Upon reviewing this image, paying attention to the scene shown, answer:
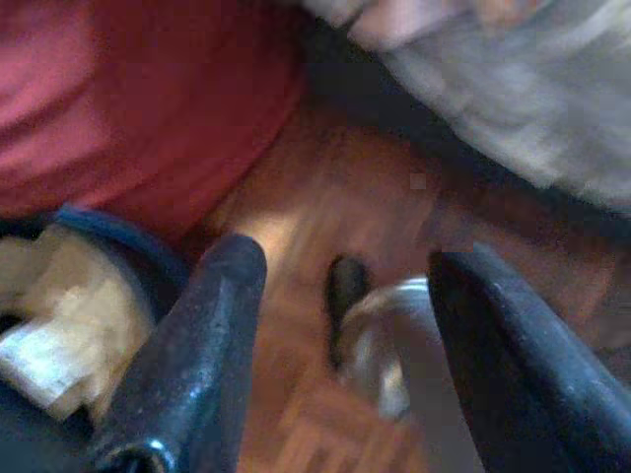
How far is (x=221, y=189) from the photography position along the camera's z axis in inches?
20.96

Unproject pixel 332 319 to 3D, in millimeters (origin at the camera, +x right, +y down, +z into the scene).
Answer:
(24, 130, 614)

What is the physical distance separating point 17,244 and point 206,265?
0.439 m

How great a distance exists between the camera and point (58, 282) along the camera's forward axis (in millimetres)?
430

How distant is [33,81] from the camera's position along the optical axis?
23.5 centimetres

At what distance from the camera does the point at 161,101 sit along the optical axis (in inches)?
13.42

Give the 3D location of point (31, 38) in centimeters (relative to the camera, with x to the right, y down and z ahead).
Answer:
(-16.2, -11.2, 22.4)

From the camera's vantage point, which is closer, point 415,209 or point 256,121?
point 256,121

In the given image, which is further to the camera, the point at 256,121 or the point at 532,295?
the point at 256,121

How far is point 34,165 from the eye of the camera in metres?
0.278

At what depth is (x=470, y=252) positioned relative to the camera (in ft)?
0.284

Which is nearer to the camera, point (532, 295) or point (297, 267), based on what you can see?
point (532, 295)

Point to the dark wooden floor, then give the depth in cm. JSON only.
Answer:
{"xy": [325, 186], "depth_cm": 62.7}

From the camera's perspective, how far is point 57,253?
16.47 inches

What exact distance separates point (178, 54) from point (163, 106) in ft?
0.156

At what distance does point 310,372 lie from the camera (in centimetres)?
64.5

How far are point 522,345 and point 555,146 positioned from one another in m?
0.456

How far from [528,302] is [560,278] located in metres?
0.704
